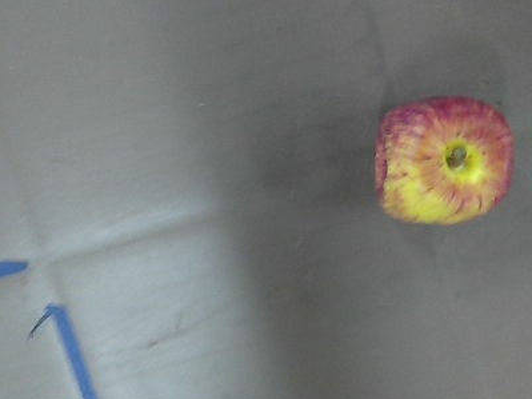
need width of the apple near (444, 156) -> 6.9 cm
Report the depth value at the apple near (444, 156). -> 31.1 cm
